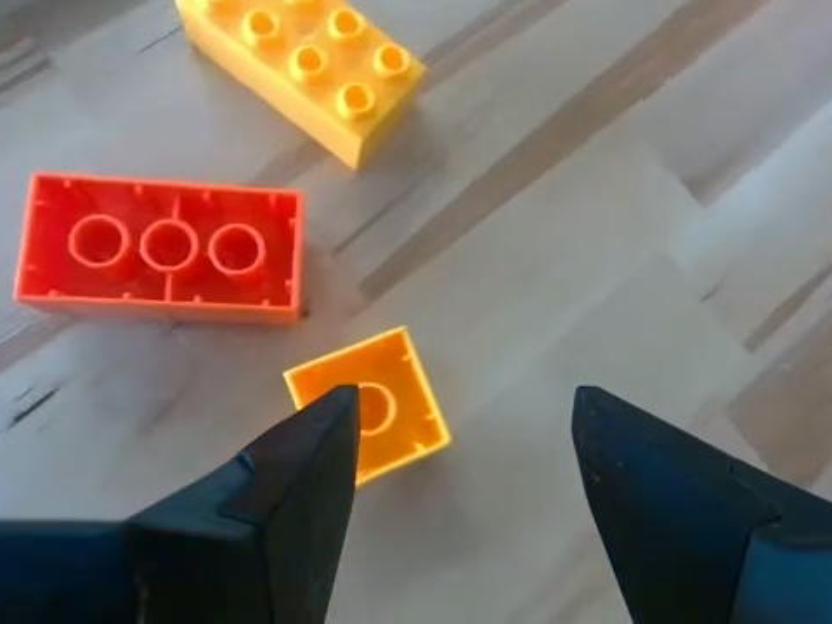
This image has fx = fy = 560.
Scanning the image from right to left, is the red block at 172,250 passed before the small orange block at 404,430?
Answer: No
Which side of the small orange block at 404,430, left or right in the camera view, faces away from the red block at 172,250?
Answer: Right
